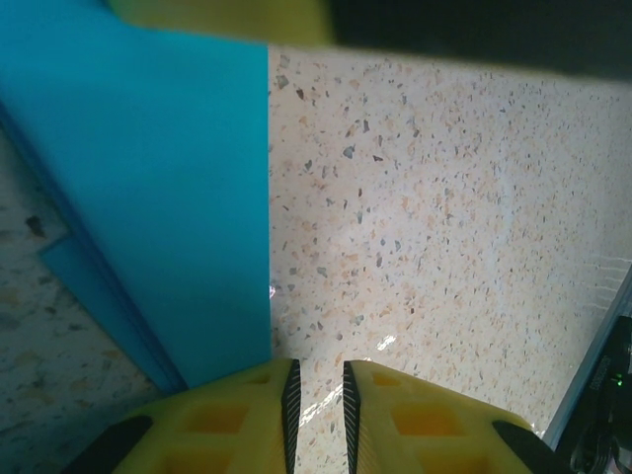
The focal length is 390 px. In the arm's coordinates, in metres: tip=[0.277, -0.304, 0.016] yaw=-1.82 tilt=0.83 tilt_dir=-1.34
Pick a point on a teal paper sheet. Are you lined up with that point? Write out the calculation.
Teal paper sheet: at (139, 123)
Where the gripper would land if lowered vertically: (298, 365)
Gap right in the picture ≈ -0.036 m
Gap up in the picture ≈ 0.057 m
Picture right, in the arm's axes = (cos(yaw), sin(yaw)) = (cos(-1.82), sin(-1.82)) = (-0.247, -0.969)
Picture up, in the arm's axes = (-sin(yaw), cos(yaw)) = (0.969, -0.247)
Move = gap right * picture right + gap up * picture up = -0.036 * (-0.247, -0.969) + 0.057 * (0.969, -0.247) = (0.064, 0.021) m
Target = tip + move = (0.277, -0.304) + (0.064, 0.021) = (0.341, -0.283) m
Distance to move = sqrt(0.064^2 + 0.021^2) = 0.067 m
Lined up (within 0.02 m)? 0.067 >= 0.02, so no
